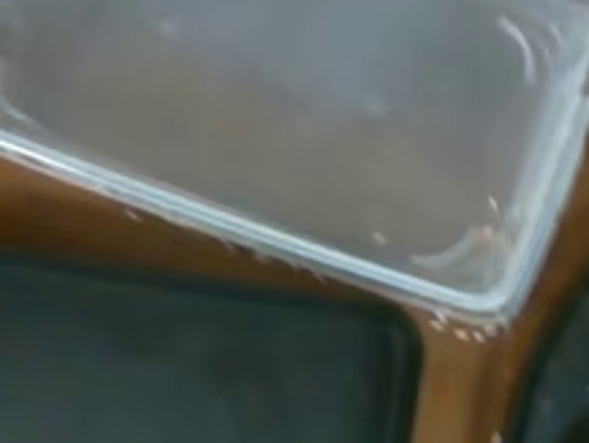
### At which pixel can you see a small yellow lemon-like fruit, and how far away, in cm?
No small yellow lemon-like fruit in view, so I can't say.

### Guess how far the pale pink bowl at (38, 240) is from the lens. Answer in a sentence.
I can't tell, because I don't see any pale pink bowl.

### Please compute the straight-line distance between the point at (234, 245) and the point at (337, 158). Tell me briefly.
~7.2 cm

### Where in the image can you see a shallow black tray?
(101, 436)

